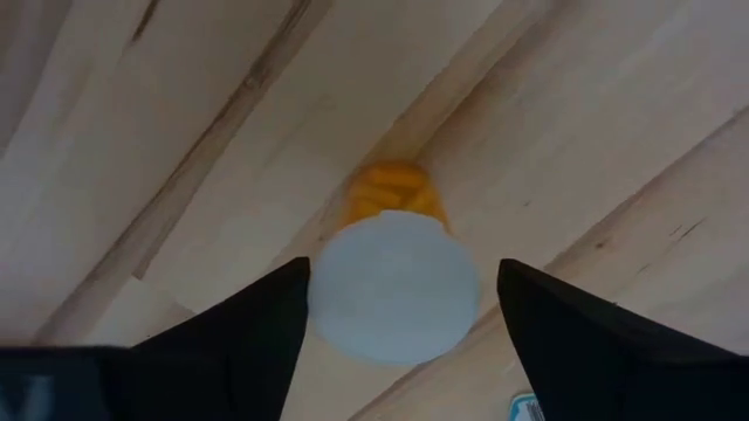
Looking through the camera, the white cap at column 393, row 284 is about 9 centimeters away.
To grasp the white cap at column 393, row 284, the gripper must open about 4 centimeters.
